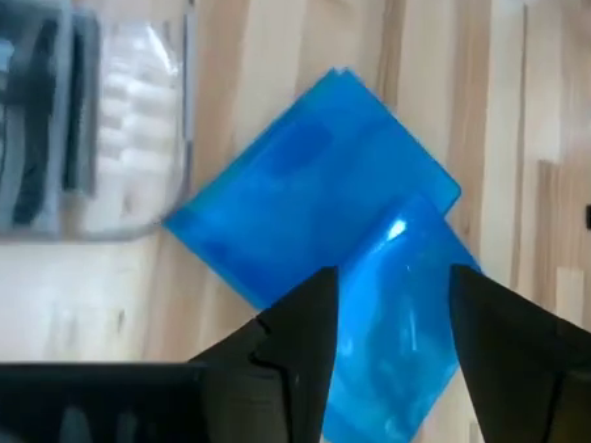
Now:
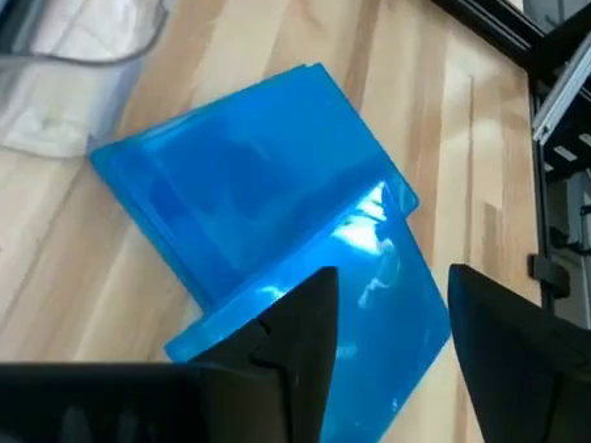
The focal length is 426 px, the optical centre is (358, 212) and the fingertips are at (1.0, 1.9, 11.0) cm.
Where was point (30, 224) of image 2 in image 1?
[139, 289]
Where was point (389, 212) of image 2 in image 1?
[426, 220]
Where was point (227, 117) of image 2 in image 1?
[267, 161]
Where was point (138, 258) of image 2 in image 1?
[220, 297]
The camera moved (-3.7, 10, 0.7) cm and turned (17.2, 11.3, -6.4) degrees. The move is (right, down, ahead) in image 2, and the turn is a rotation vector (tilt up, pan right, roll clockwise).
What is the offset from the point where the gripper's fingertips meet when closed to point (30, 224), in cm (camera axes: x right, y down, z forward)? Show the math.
Same point in image 1: (139, 289)
Lens distortion: small
Corrected for the turn = (139, 289) rotated by (-17.2, -11.3, 6.4) degrees = (-32, 418)
Disparity in y = 418 - 224 = 194 px
Pixels from centre = 418 - 212 = 206 px
Depth = (focal length × move down - pixels from centre × move ahead) / disparity = (426 × 10 - 206 × 0.7) / 194 = (4260 - 144.2) / 194 = 4115.8 / 194 = 21.2 cm
Right of the camera ≈ -16.5 cm
Down from the camera ≈ 0.6 cm
Offset = (right, down, depth) - fingertips = (-16.5, 0.6, 21.2) - (1.0, 1.9, 11.0) = (-17.5, -1.3, 10.2) cm
Between the fingers? no
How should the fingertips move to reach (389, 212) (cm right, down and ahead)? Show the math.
Same point in image 1: (426, 220)
Lens distortion: small
Corrected for the turn = (426, 220) rotated by (-17.2, -11.3, 6.4) degrees = (334, 355)
Disparity in y = 355 - 212 = 143 px
Pixels from centre = 355 - 212 = 143 px
Depth = (focal length × move down - pixels from centre × move ahead) / disparity = (426 × 10 - 143 × 0.7) / 143 = (4260 - 100.1) / 143 = 4159.9 / 143 = 29.1 cm
Right of the camera = (x - centre x) × depth / focal length = (389 - 358) × 29.1 / 426 = 2.1 cm
Down from the camera = (y - centre y) × depth / focal length = (212 - 212) × 29.1 / 426 = 0.0 cm
Offset = (right, down, depth) - fingertips = (2.1, 0.0, 29.1) - (1.0, 1.9, 11.0) = (1.1, -1.9, 18.1) cm
Between the fingers? no
